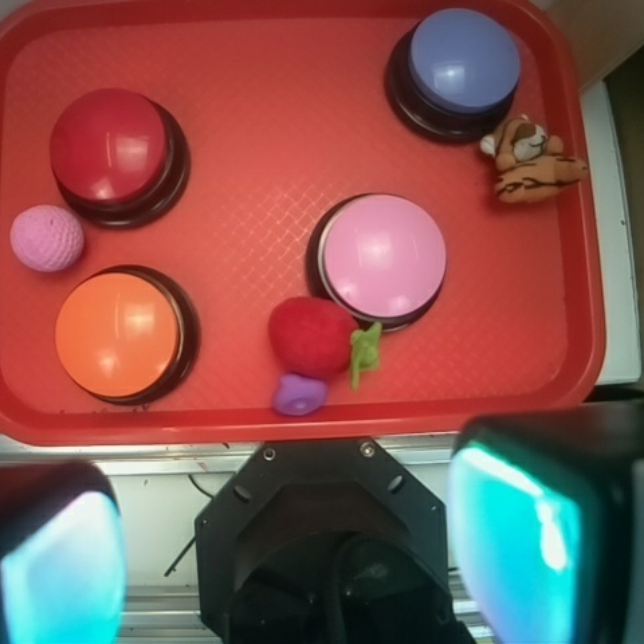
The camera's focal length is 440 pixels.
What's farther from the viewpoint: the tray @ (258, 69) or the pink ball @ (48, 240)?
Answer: tray
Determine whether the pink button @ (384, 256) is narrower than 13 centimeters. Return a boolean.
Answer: true
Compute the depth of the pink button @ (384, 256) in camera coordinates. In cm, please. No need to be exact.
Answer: 25
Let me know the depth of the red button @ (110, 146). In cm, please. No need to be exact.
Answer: 25
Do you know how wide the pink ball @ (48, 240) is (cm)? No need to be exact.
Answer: 4
